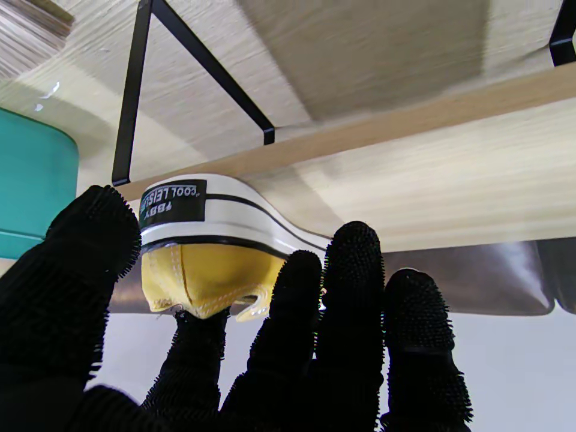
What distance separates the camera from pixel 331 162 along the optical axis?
0.400ft

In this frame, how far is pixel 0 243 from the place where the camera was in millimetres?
413

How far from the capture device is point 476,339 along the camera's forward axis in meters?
0.299

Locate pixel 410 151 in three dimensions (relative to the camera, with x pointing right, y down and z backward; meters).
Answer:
(0.039, -0.021, -0.114)

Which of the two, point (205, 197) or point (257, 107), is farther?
point (257, 107)

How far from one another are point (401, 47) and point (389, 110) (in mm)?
85

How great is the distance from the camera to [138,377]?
46.5 cm

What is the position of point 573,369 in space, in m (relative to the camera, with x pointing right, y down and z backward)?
(0.214, 0.116, -0.268)

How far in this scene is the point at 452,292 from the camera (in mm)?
320

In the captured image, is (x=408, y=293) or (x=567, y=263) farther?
(x=567, y=263)

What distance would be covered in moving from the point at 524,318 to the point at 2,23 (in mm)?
476

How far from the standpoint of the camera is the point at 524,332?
0.287 meters

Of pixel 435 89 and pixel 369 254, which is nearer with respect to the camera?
pixel 369 254

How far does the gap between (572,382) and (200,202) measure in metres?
0.312

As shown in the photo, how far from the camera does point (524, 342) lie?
0.284m

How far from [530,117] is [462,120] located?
1.6 cm

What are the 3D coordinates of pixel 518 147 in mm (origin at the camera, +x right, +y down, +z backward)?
(69, -20, -109)

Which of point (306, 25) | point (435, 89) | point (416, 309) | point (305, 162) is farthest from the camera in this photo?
point (435, 89)

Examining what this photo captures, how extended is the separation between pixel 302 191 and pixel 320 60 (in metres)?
0.209

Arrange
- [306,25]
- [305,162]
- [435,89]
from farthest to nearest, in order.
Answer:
[435,89] → [306,25] → [305,162]

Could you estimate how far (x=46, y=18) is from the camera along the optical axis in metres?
0.232

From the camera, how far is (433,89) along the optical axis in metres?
0.341

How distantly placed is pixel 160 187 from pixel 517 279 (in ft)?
0.999
